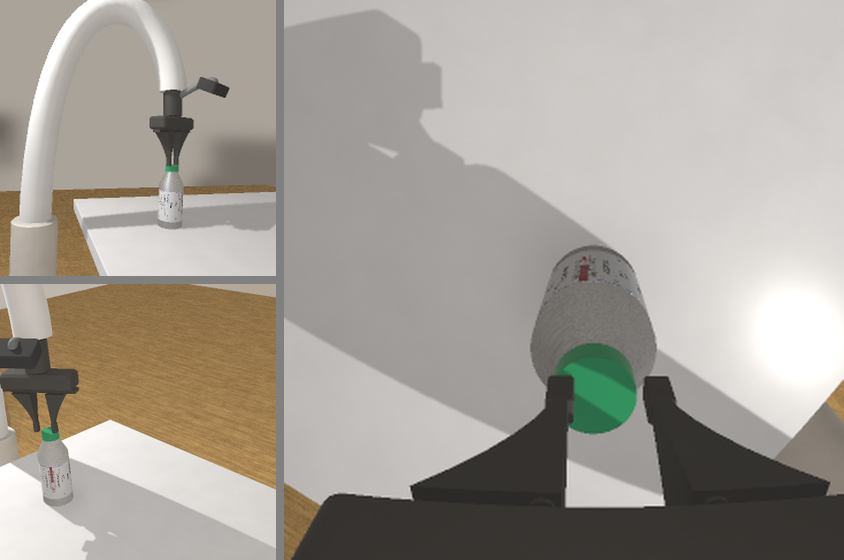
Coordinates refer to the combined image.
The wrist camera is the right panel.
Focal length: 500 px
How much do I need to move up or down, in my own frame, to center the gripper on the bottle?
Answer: Up 1.0cm
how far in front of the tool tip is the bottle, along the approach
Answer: About 1.9cm
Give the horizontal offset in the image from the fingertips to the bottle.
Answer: Left 0.4cm
